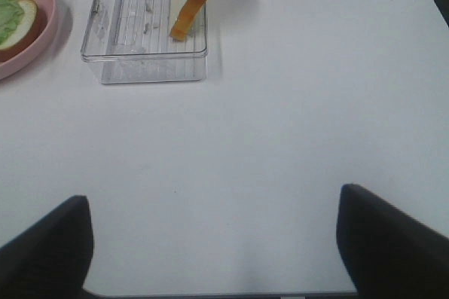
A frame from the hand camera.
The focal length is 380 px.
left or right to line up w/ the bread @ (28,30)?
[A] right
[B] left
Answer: [B]
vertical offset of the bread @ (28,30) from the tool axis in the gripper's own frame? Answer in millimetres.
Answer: 10 millimeters up
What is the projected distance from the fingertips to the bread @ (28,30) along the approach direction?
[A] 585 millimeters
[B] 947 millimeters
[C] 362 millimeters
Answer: [C]
